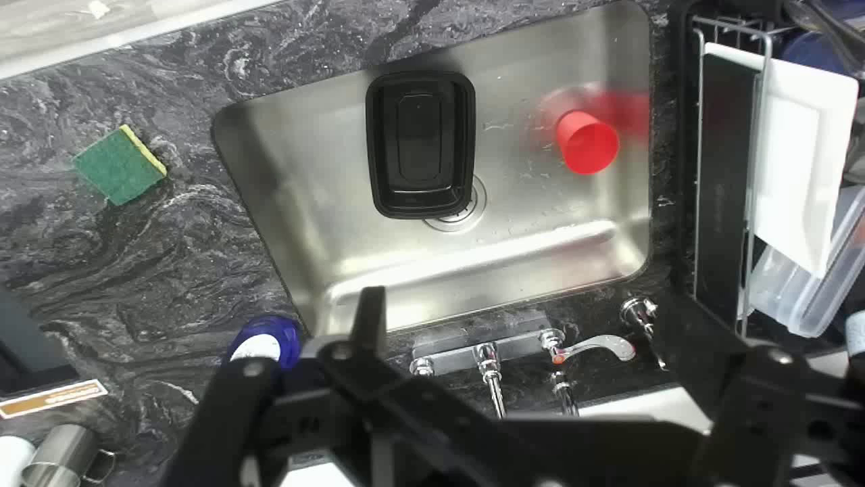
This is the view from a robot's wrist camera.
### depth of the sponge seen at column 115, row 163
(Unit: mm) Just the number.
601

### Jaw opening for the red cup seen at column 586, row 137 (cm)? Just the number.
9.1

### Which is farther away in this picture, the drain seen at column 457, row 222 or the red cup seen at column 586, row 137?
drain

